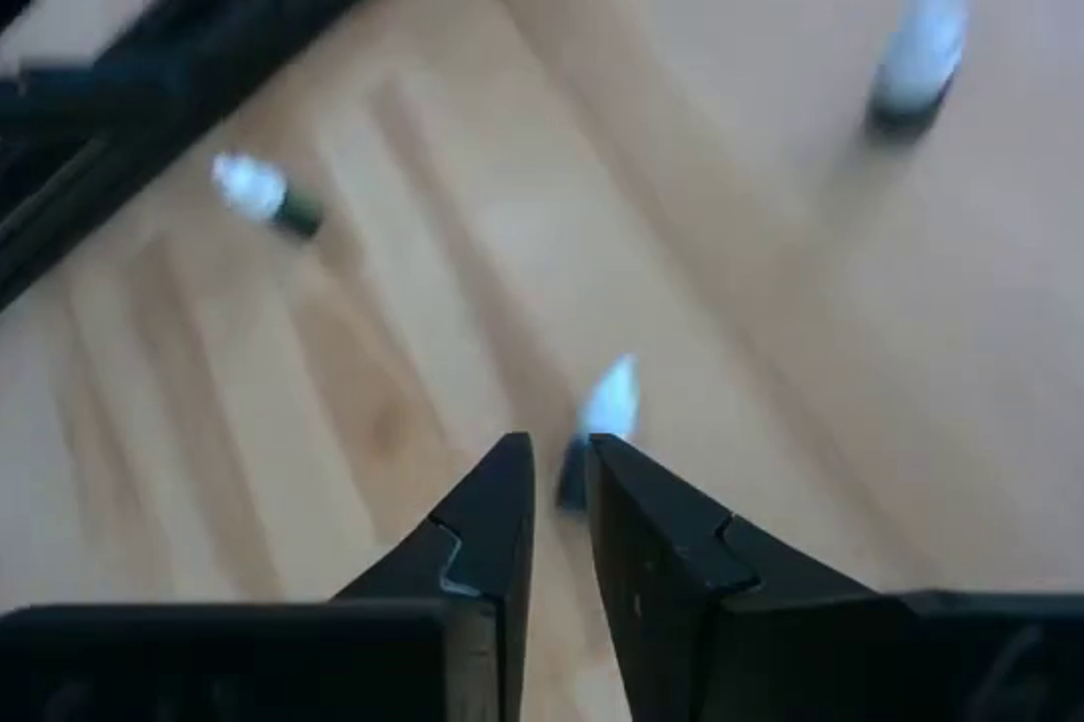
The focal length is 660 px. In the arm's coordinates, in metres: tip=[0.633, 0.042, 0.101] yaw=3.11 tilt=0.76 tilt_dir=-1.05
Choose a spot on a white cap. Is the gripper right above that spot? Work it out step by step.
White cap: pixel (251, 183)
Where the gripper would land: (691, 499)
Offset right in the picture: about -0.142 m
Offset up in the picture: about 0.115 m
Picture right, in the arm's axes = (cos(yaw), sin(yaw)) = (cos(3.11), sin(3.11)) = (-1.000, 0.032)
Picture up, in the arm's axes = (-sin(yaw), cos(yaw)) = (-0.032, -1.000)
Move = offset right * picture right + offset up * picture up = -0.142 * (-1.000, 0.032) + 0.115 * (-0.032, -1.000) = (0.138, -0.120) m
Target = tip + move = (0.633, 0.042) + (0.138, -0.120) = (0.771, -0.078) m
Distance to move = sqrt(0.138^2 + (-0.120)^2) = 0.183 m
Lined up (within 0.02 m)? 0.183 >= 0.02, so no
